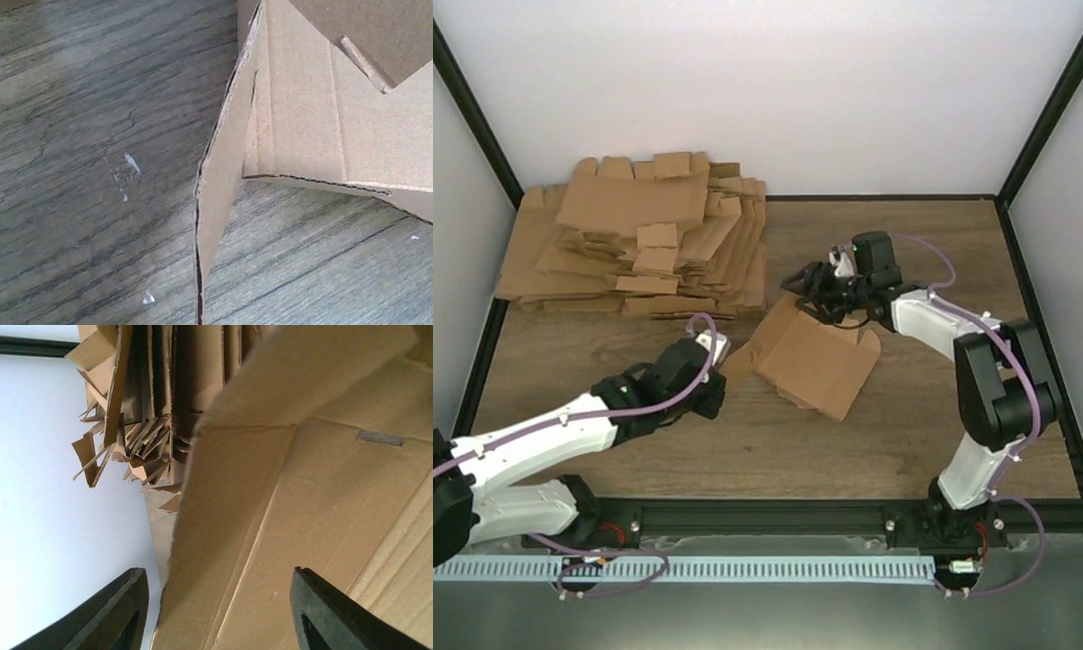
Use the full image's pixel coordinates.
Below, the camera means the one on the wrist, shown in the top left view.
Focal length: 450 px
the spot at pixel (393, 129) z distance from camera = 226mm
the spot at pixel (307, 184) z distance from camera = 209mm
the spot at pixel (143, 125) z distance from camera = 219mm
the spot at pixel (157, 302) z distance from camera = 189mm
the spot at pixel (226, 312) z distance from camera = 193mm
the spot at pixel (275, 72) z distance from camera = 197mm
